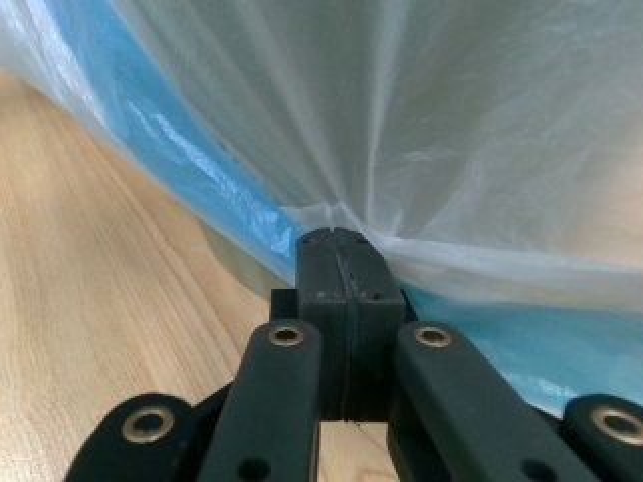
What distance is the bag at pixel (392, 151) from the camera at (centimetres)? A rough figure will do.
=> 11 cm
What's the z-distance of the surface at (207, 256) from the camera (centimetres)? A rough figure will do.
=> 18 cm
is the surface at (145, 185) closer than 10 cm to the camera
=> No
I'm trying to figure out how much farther back the surface at (254, 306) is than the surface at (392, 302). Any idea (centimetres)? A rough figure will do.
=> 8 cm
